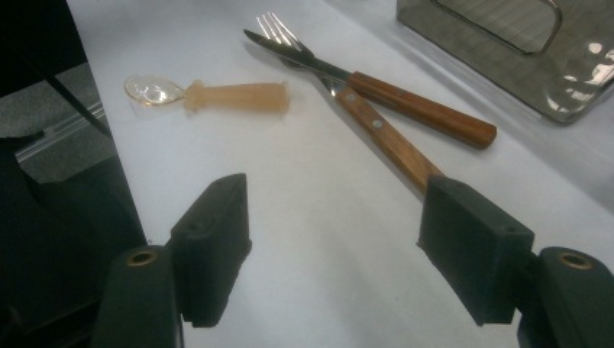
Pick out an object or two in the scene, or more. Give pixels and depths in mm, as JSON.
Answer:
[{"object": "tan handle", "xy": [230, 96], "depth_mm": 226}, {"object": "wood-handled knife", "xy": [419, 109], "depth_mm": 195}]

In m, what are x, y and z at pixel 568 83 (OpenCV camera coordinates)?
(0.138, -0.048, 0.165)

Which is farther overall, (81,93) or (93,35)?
(81,93)

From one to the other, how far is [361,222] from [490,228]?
0.109m

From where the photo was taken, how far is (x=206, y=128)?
0.229 metres

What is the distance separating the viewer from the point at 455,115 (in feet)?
0.617

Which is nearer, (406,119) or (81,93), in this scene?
(406,119)

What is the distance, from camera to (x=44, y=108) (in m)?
1.250

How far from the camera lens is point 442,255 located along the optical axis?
8.9cm

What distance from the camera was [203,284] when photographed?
0.223ft

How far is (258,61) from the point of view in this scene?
0.256 m

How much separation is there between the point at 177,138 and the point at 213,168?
43mm

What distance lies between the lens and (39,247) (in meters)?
0.207

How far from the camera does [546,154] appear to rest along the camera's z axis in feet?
0.590

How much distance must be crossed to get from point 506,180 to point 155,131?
235 millimetres

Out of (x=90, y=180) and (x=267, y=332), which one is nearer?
(x=267, y=332)

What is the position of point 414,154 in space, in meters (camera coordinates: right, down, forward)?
(0.062, -0.011, 0.181)

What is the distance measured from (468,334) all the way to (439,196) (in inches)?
3.69
